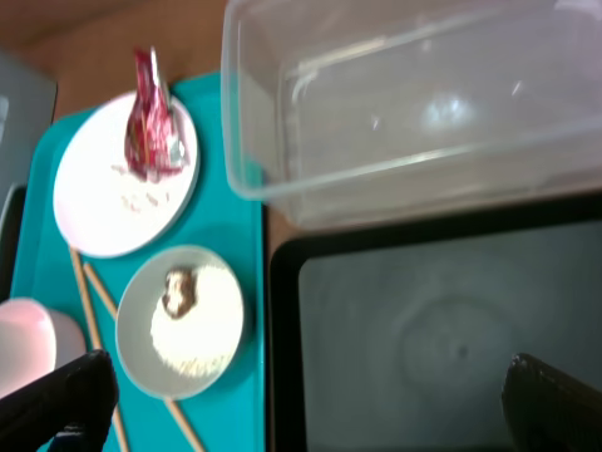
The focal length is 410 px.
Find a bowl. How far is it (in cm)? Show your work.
Position in the image: (158, 381)
Edge pixels: (179, 246), (179, 398)
Size in the image = 398 - 246 = 152 px
Physical size ≈ 12.2 cm
Distance from the camera = focal length · physical size / size in the image = 410 · 12.2 / 152 = 32.9 cm
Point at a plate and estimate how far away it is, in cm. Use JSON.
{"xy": [117, 211], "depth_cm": 43.5}
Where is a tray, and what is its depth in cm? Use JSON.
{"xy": [217, 225], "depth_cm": 39.6}
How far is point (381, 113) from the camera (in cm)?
36.9
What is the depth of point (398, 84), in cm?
37.2
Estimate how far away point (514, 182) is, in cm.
31.0
